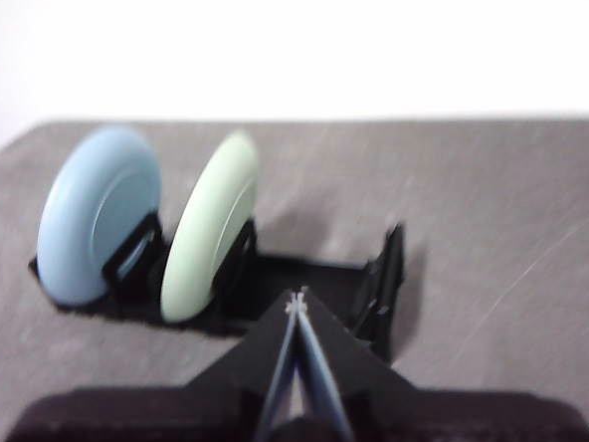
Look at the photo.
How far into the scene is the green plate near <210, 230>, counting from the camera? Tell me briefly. 382 millimetres or so.
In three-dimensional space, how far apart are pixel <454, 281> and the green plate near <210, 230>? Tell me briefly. They're about 280 millimetres apart.
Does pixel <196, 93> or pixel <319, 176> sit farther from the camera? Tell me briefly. Looks like pixel <196, 93>.
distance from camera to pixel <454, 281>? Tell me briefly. It's 497 millimetres away.
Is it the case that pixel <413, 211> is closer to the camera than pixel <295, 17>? Yes.
